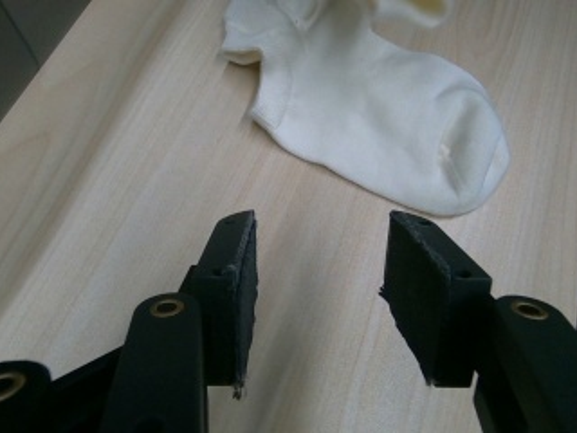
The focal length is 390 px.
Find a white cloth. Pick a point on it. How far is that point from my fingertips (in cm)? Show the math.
Where the fingertips would meet: at (321, 242), depth ≈ 11.4 cm
White cloth: at (368, 107), depth ≈ 18.7 cm
Ahead = object depth − fingertip depth = 18.7 − 11.4 = 7.3 cm
Right of the fingertips ≈ 2.9 cm
Down from the fingertips ≈ -6.0 cm
Total distance = √(ahead² + right² + down²) = √(7.3² + 2.9² + (-6.0)²) = 9.9 cm
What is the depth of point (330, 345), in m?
0.149
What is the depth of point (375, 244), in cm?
16.5
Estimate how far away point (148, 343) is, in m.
0.060
